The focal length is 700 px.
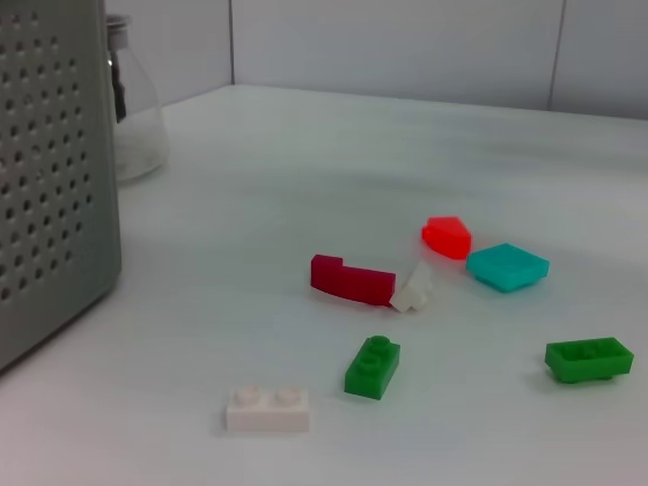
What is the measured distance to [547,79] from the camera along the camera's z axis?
81.9 centimetres

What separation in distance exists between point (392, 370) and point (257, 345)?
0.065 metres

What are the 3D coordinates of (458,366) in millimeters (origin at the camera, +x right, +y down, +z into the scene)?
(60, 55, 315)

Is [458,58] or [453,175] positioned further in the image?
[458,58]

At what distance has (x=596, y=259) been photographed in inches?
16.81

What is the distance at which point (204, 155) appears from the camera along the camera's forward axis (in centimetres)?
62.0

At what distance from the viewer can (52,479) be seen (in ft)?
0.795

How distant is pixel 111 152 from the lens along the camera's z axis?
0.344 metres

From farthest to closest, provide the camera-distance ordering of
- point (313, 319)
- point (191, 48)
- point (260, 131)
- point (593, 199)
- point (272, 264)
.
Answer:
point (191, 48), point (260, 131), point (593, 199), point (272, 264), point (313, 319)

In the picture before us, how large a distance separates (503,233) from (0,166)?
31.0 cm

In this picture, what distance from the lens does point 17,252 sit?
28.7cm

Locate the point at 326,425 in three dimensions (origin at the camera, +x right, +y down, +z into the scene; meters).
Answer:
(0.001, 0.071, 0.274)

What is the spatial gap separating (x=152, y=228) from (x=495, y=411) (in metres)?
0.263

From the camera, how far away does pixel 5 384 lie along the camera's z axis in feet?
0.961

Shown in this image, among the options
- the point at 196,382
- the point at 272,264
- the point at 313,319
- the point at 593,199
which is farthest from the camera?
the point at 593,199

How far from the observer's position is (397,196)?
0.530 meters

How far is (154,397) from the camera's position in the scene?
288 mm

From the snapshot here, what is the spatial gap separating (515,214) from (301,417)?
0.935 ft

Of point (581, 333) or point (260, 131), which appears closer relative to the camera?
point (581, 333)

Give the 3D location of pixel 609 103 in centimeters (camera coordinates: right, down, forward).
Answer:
(31.9, -15.6, 80.8)

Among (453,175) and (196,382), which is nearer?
(196,382)

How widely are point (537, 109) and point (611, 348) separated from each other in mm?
577

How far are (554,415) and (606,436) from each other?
0.066ft
